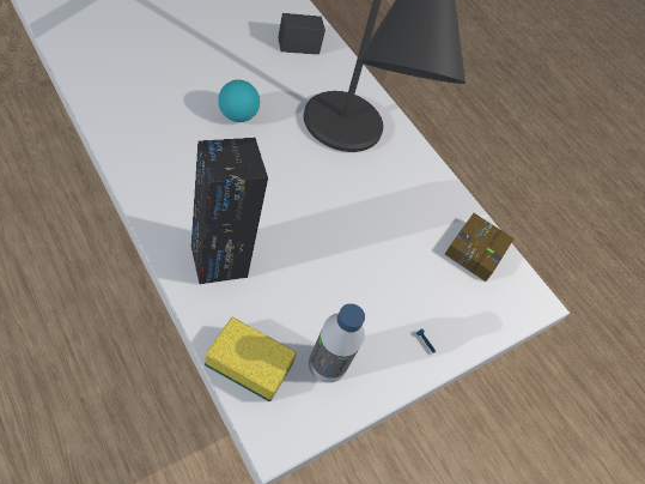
How far is the box at (226, 207) from me, looking through this camera?
Roughly 0.707 m from the viewpoint.
How far is the ball at (238, 101) from me, looking through this camera?
Roughly 0.967 m from the viewpoint.
How far is the bottle at (338, 344) from me, looking through this camera?
Roughly 0.705 m from the viewpoint.
How far is the point at (34, 137) from me, looking through this camera?
Roughly 1.848 m from the viewpoint.
How far is the point at (316, 29) from me, looking through this camera?
Roughly 1.120 m from the viewpoint.
How far is the point at (294, 40) from me, looking through this camera?
Roughly 1.132 m from the viewpoint.
Compare the depth of the point at (198, 222) and the point at (408, 43). Which is farther?
The more distant is the point at (198, 222).
Estimate how far from the lens the point at (510, 436) is.
1.597 m.
